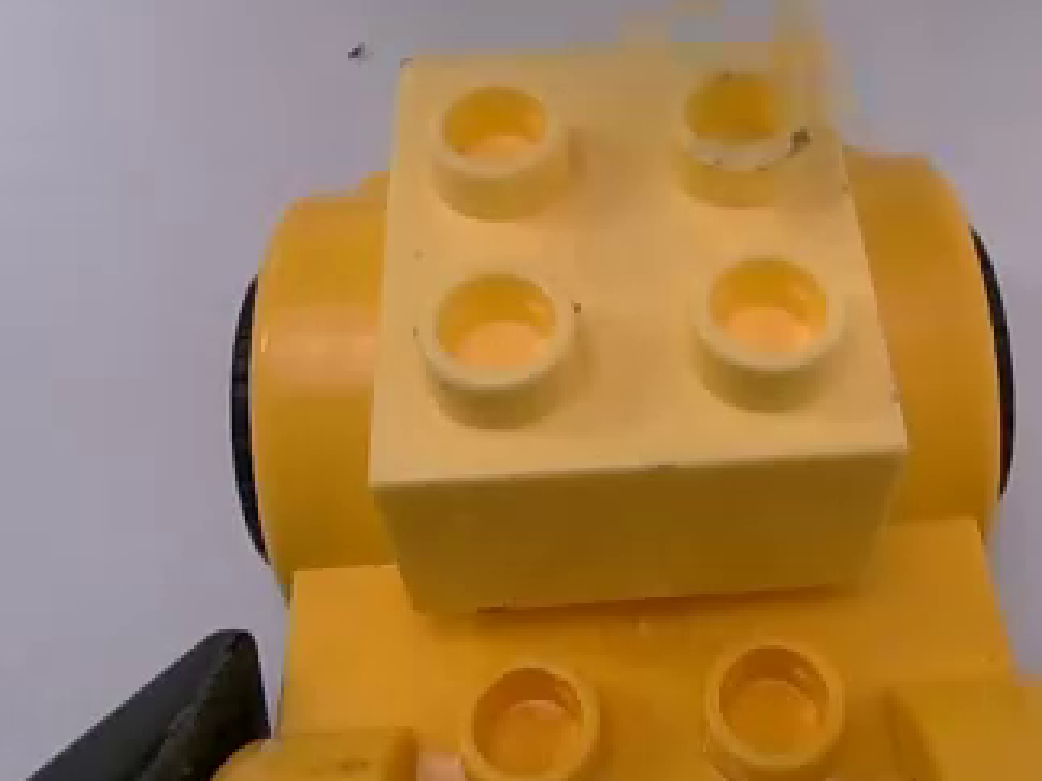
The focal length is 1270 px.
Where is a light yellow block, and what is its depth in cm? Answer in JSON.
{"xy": [640, 401], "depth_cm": 7.7}
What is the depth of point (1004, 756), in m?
0.074
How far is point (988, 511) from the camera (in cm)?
9.6
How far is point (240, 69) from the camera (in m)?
0.159
